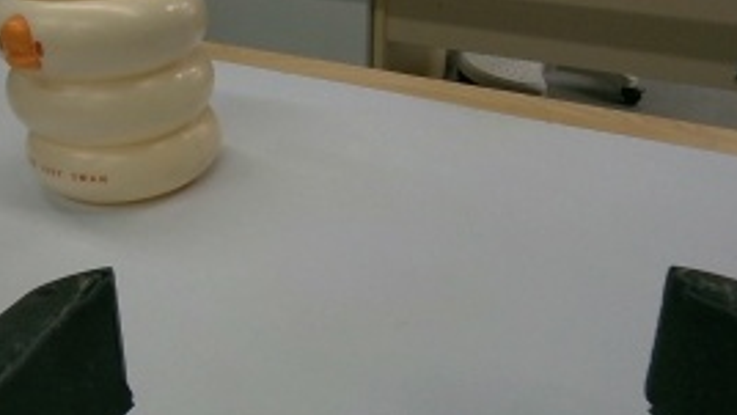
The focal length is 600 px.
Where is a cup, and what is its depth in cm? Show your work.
Position in the image: (108, 81)
Edge pixels: (10, 97), (212, 71)
Apparent span = √((212 - 10)² + (97 - 71)²) = 204 px
Actual span ≈ 9.6 cm
Depth = focal length × actual span / apparent span = 600 × 9.6 / 204 = 28.2 cm
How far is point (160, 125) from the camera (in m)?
0.291
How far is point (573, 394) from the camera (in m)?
0.205
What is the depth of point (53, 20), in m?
0.249
